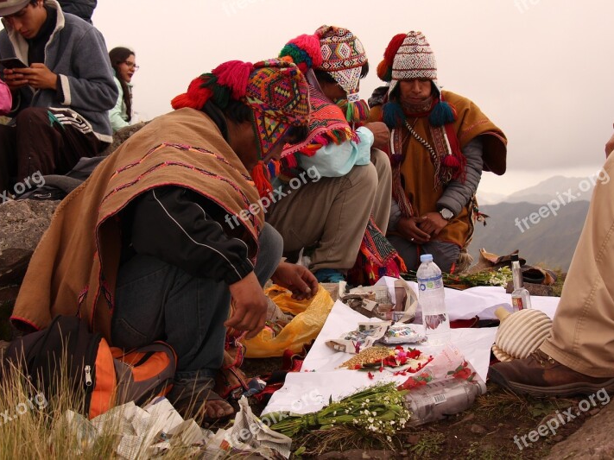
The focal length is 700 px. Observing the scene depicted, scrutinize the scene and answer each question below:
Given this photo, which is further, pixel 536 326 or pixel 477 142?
pixel 477 142

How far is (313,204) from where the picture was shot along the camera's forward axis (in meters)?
5.08

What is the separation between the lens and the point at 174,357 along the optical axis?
2.91 metres

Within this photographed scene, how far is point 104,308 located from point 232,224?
0.63m

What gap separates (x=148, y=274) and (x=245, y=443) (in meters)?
0.85

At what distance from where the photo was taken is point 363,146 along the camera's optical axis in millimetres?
5088

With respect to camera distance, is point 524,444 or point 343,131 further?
point 343,131

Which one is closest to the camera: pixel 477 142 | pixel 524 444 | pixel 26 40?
pixel 524 444

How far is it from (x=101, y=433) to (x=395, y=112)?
14.2 ft

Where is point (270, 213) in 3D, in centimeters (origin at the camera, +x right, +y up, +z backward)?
(-27, 12, -509)

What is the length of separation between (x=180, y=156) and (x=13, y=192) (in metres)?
1.92

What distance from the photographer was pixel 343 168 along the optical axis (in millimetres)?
4924

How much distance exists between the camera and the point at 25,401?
2321mm

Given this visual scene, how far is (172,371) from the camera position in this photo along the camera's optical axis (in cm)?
287

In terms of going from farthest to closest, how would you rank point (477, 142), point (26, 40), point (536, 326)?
point (477, 142) → point (26, 40) → point (536, 326)

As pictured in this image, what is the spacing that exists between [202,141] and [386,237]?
10.6ft

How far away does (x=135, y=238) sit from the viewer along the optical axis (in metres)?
2.69

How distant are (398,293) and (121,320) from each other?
1974 millimetres

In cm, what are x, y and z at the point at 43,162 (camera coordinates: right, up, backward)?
(-157, 40, -412)

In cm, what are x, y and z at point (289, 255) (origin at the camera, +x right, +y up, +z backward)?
(-13, -19, -528)

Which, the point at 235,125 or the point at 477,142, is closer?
the point at 235,125

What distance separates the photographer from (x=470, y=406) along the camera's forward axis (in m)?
2.80

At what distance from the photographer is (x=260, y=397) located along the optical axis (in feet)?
10.3
